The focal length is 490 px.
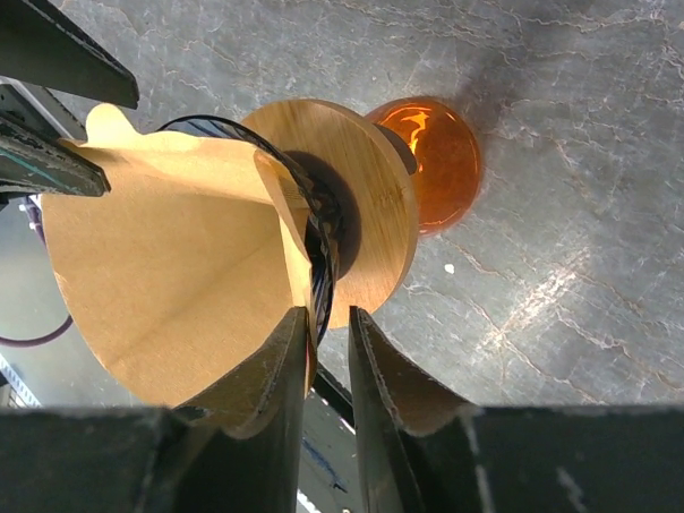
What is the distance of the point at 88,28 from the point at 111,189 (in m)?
0.367

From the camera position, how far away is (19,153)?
137 mm

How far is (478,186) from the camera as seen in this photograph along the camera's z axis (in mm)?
309

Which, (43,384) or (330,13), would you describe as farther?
(43,384)

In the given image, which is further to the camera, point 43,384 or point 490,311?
point 43,384

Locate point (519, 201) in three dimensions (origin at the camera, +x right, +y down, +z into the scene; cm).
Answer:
(10.8, -3.4, 30.0)

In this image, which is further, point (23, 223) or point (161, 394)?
point (23, 223)

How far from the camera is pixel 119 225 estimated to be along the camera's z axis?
17.7 centimetres

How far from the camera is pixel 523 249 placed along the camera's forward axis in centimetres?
30.8

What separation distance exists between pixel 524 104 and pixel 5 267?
2.315 ft

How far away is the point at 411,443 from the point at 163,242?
0.166 meters

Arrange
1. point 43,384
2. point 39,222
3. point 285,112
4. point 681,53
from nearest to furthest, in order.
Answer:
point 285,112
point 681,53
point 39,222
point 43,384

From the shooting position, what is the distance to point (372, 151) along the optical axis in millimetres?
184

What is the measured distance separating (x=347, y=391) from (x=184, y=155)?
330 mm

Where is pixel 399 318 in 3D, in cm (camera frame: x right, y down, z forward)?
(4.3, 4.7, 37.0)

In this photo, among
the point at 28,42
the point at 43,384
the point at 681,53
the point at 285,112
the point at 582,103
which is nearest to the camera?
the point at 28,42

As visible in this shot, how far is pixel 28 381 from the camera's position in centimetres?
74.8

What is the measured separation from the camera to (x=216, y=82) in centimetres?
39.0

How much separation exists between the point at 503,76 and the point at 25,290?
2.192 feet

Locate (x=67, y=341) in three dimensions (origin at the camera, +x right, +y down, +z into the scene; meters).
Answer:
(-0.370, 0.114, 0.645)

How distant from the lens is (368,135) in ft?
0.600

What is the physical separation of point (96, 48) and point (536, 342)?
0.959 feet

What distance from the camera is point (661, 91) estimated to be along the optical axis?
0.816 ft
